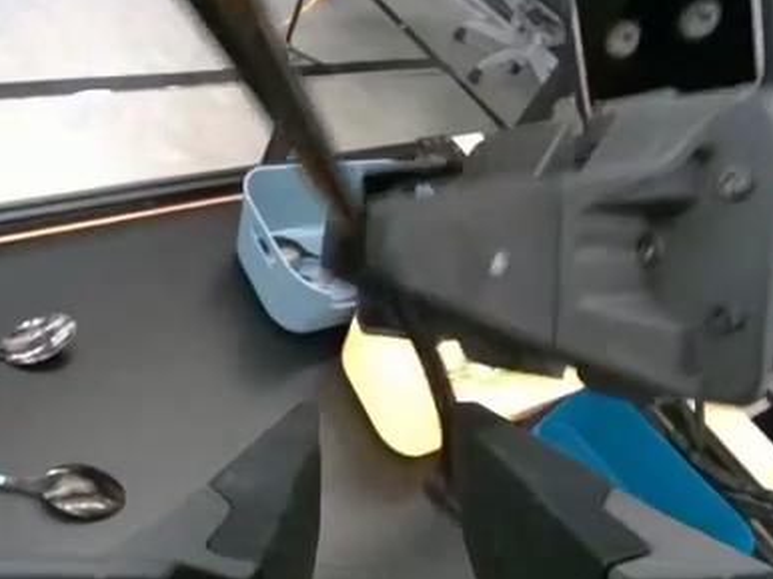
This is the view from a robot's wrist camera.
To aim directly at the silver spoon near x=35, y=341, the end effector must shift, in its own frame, down.
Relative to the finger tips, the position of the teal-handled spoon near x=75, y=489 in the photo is lower.
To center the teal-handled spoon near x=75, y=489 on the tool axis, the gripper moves 0.173m to the left and 0.194m down.
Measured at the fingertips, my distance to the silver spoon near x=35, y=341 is 0.415m.
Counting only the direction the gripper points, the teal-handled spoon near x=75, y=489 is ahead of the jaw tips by 0.258m.
